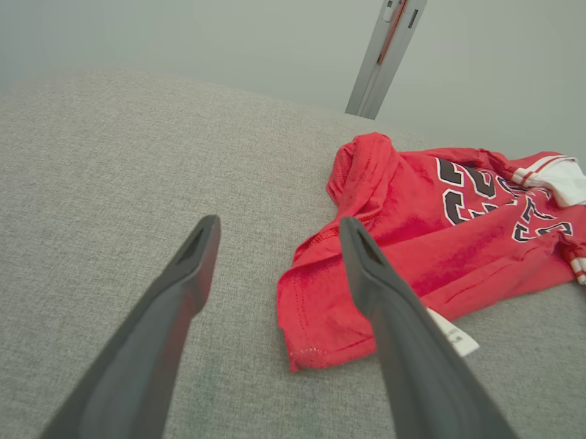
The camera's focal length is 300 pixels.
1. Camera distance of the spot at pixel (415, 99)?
72.8 cm
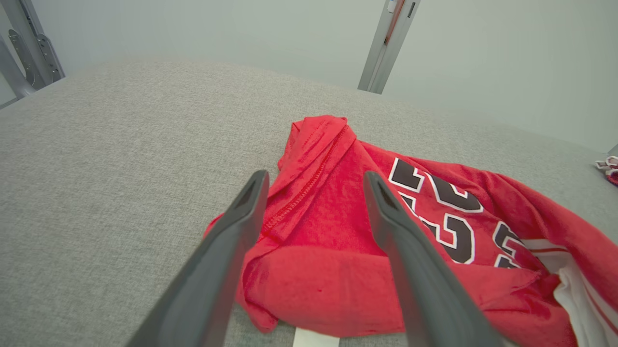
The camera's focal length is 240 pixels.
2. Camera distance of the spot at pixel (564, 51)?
62.7 cm
